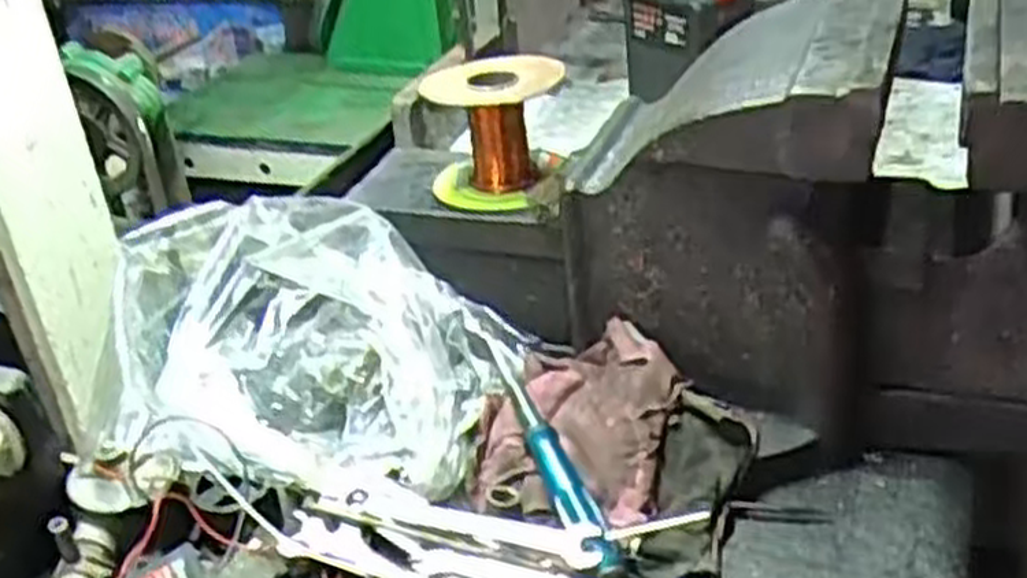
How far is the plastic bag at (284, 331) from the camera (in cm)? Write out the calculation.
Opposite edges: (112, 316), (523, 366)
True span parallel to the image plane ≈ 28.3 cm
Span in pixels = √((523 - 112)² + (366 - 316)²) = 414 px
Focal length ≈ 1080 px
Depth = focal length · true span / span in pixels = 1080 · 28.3 / 414 = 73.8 cm
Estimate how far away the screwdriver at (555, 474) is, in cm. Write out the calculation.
Opposite edges: (500, 370), (618, 576)
True span parallel to the image plane ≈ 14.6 cm
Span in pixels = √((618 - 500)² + (576 - 370)²) = 237 px
Depth = focal length · true span / span in pixels = 1080 · 14.6 / 237 = 66.5 cm
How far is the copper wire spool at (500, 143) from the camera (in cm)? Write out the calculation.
Opposite edges: (491, 56), (491, 213)
True span parallel to the image plane ≈ 10.7 cm
Span in pixels = 213 - 56 = 157 px
Depth = focal length · true span / span in pixels = 1080 · 10.7 / 157 = 73.6 cm
